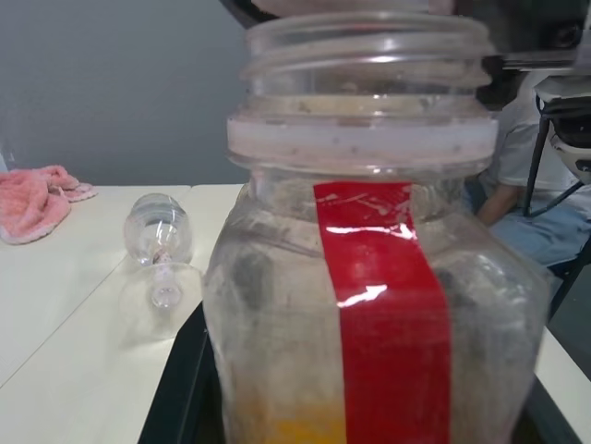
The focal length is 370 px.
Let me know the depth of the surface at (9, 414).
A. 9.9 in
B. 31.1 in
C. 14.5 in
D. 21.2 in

A. 9.9 in

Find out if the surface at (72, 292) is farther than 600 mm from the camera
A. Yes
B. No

B. No

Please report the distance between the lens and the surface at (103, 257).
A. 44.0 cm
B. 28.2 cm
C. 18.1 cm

A. 44.0 cm

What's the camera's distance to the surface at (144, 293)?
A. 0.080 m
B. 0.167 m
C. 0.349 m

C. 0.349 m

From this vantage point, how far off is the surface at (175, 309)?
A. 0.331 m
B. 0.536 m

A. 0.331 m

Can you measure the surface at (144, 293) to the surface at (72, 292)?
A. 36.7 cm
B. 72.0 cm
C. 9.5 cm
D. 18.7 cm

C. 9.5 cm

